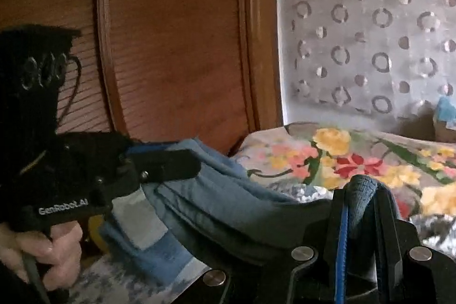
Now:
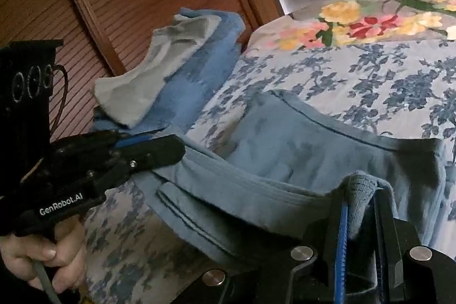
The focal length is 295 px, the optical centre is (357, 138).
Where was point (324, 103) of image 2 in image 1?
hidden
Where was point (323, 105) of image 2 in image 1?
hidden
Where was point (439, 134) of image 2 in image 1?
hidden
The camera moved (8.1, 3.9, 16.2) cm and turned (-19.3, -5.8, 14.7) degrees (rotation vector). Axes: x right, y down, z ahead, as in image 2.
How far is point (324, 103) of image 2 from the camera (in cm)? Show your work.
In image 1: hidden, so can't triangulate
Depth ≈ 35.5 cm
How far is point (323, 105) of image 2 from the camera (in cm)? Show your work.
In image 1: hidden, so can't triangulate
Depth ≈ 35.1 cm
